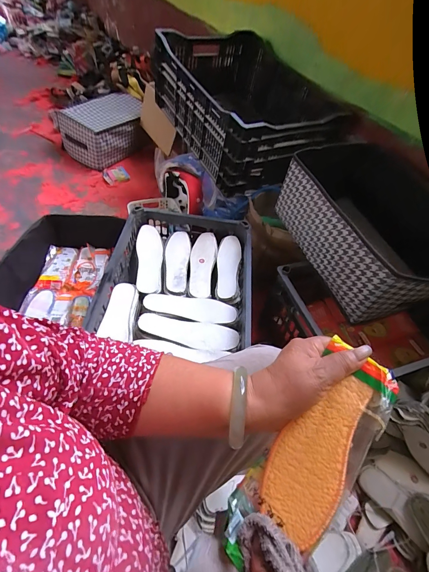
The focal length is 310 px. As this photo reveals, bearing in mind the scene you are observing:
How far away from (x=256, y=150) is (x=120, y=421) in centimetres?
77.1

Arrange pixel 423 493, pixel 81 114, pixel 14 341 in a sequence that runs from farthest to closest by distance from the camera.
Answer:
pixel 81 114 → pixel 423 493 → pixel 14 341

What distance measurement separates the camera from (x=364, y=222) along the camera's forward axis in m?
0.958

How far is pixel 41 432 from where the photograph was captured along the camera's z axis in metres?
0.191

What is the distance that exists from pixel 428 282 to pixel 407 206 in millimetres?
420

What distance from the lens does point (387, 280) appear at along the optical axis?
592 millimetres

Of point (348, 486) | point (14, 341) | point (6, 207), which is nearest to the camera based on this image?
point (14, 341)

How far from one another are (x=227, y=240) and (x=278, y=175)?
28.3 centimetres

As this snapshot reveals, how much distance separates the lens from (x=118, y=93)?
5.224ft

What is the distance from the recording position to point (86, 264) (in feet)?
3.325

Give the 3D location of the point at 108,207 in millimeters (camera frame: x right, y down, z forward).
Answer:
(-465, -344, 1334)

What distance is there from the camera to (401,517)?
66.2 cm

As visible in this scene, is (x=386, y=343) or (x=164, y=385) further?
(x=386, y=343)

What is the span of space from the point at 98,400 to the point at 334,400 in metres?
0.223

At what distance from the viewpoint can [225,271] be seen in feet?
2.717

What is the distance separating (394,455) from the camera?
727 millimetres

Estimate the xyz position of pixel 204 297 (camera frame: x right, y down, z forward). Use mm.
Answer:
(-26, 29, 776)

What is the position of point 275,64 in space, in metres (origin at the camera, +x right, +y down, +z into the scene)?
(0.230, -0.834, 1.149)

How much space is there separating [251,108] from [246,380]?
134.3 centimetres

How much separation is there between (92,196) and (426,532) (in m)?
1.519

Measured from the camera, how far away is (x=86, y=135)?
1.385 meters

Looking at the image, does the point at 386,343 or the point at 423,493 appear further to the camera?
the point at 386,343
